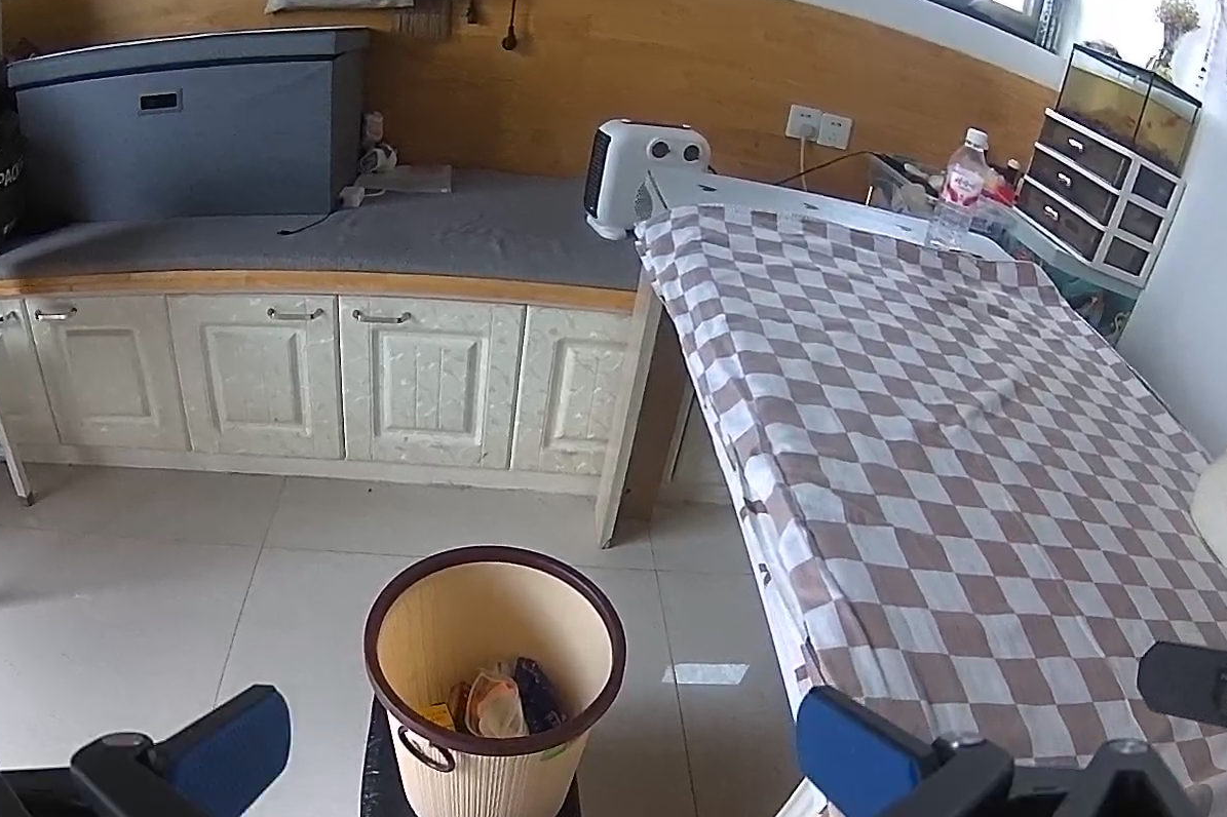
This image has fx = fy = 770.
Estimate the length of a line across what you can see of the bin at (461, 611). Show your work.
Actual span ≈ 22.5 cm
Opposite edges: (391, 725), (625, 653)
Span in the image = √((625 - 391)² + (725 - 653)²) = 245 px
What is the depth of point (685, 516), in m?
1.642
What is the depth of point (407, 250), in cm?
130.1
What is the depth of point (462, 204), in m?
1.495
